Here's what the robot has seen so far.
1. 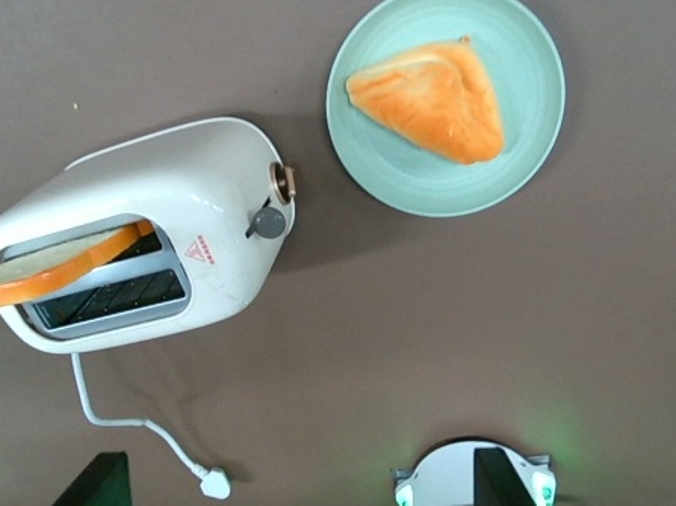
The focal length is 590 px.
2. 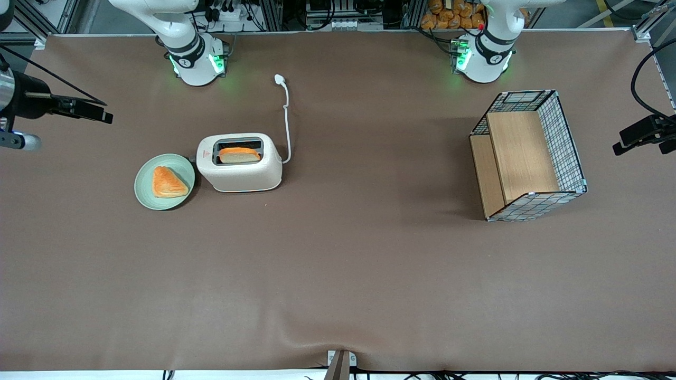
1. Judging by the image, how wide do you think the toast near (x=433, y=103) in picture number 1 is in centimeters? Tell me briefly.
The toast near (x=433, y=103) in picture number 1 has a width of 9.5cm.
